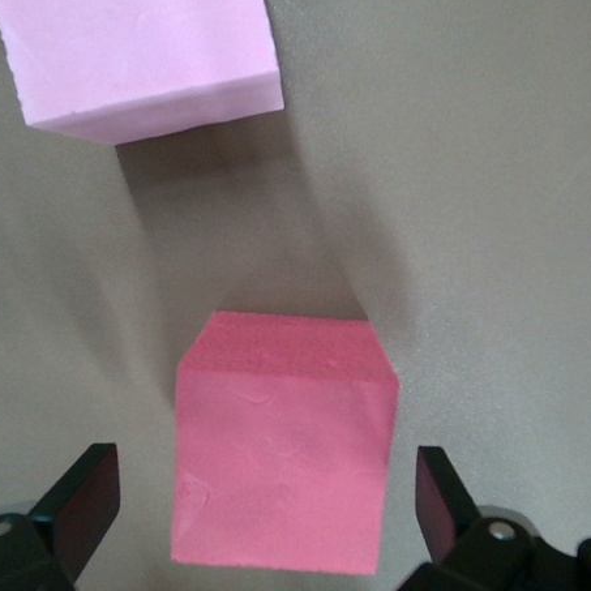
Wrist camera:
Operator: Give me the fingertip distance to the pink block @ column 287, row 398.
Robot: My estimate: 4.4 centimetres.
